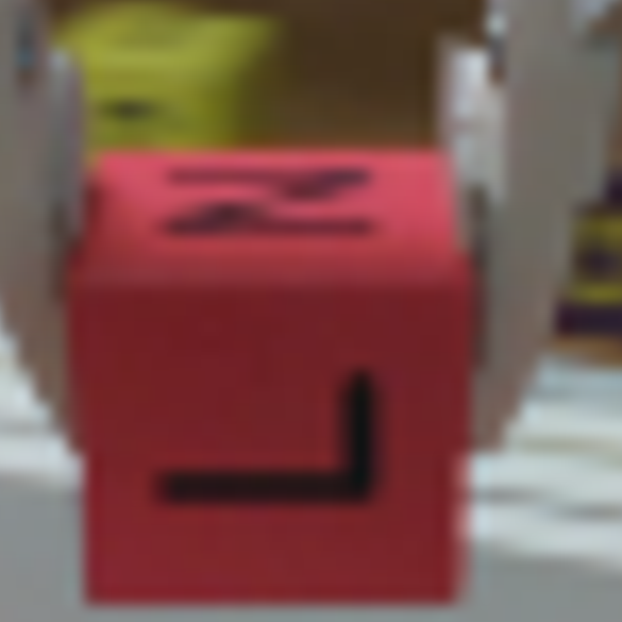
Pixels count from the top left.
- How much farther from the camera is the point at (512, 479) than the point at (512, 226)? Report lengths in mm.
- 131 mm
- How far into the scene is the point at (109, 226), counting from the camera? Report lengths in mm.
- 174 mm
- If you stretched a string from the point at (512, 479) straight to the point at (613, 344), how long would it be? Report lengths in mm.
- 38 mm
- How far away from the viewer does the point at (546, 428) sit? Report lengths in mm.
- 304 mm
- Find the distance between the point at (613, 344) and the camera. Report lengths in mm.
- 318 mm
